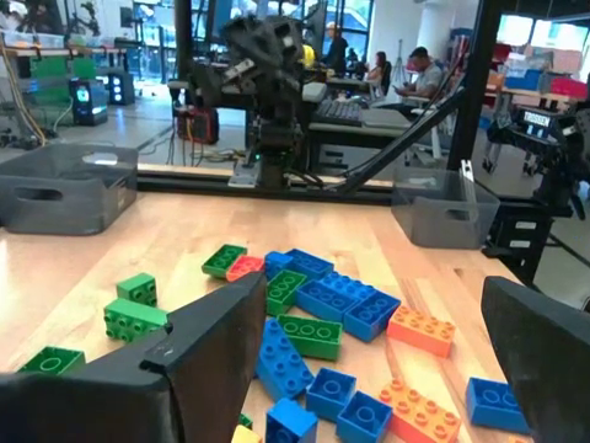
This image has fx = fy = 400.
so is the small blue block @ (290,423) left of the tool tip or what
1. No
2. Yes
2
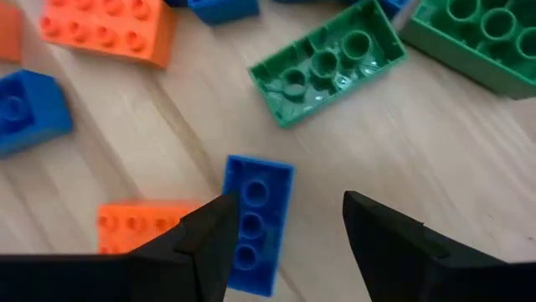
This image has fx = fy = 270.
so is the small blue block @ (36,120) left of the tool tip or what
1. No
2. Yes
2
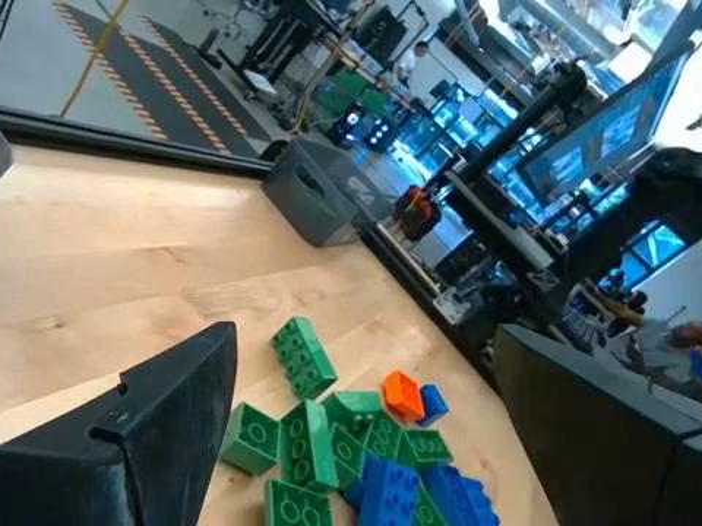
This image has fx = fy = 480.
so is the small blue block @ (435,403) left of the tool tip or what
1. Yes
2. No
2
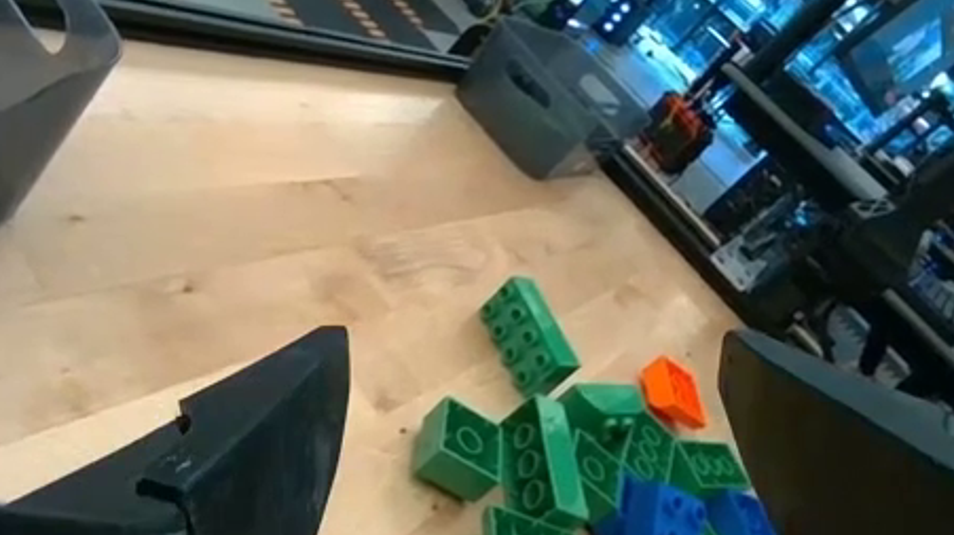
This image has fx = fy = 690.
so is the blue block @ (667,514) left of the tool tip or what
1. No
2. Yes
1
